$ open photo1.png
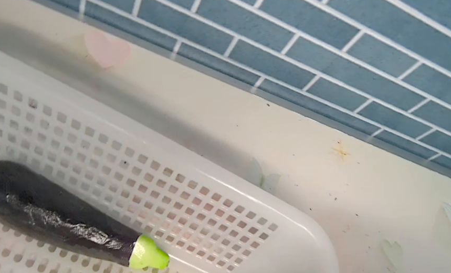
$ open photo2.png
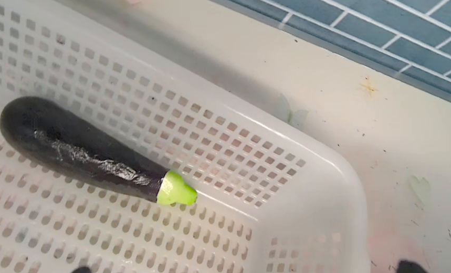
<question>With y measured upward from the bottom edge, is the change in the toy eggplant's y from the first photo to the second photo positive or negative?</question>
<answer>positive</answer>
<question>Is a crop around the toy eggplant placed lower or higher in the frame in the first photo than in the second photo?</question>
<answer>lower</answer>
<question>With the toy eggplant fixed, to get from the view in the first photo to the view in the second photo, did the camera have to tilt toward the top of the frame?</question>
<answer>no</answer>
